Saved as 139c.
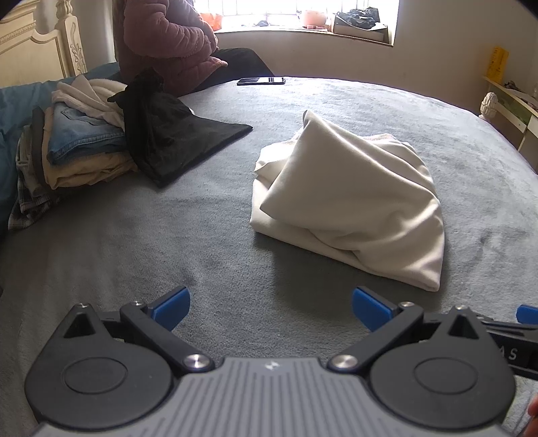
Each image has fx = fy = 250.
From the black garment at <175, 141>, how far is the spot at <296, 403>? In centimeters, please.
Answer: 54.4 centimeters
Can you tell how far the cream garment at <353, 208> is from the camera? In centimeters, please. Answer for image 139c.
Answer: Its depth is about 27.1 centimeters.
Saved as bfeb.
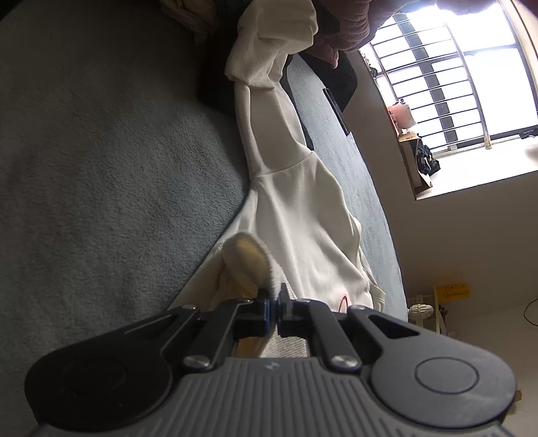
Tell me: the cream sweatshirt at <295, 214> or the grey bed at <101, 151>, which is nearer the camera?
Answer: The grey bed, I think.
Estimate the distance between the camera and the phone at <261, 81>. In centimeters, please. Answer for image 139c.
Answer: 81.7 centimeters from the camera.
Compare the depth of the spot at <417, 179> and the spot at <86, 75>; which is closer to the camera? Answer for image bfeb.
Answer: Going with the spot at <86, 75>.
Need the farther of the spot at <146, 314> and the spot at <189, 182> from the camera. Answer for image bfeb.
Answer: I'd go with the spot at <189, 182>.
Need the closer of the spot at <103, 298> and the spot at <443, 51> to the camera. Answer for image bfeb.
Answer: Looks like the spot at <103, 298>.
